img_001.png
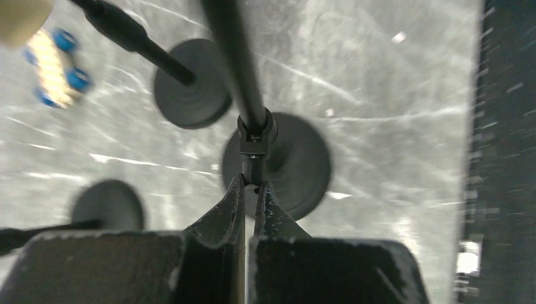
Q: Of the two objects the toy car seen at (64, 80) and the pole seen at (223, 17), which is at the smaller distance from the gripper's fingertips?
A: pole
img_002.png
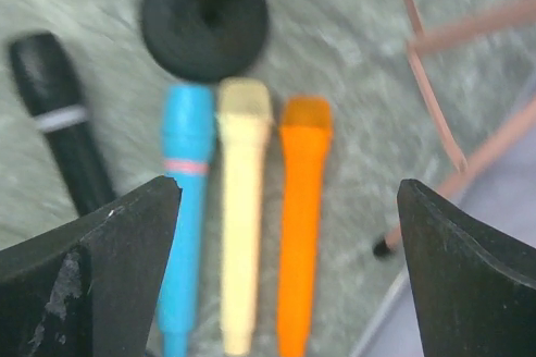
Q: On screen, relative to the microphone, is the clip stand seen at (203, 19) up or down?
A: up
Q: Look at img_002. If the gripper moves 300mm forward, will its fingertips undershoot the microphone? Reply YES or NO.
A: NO
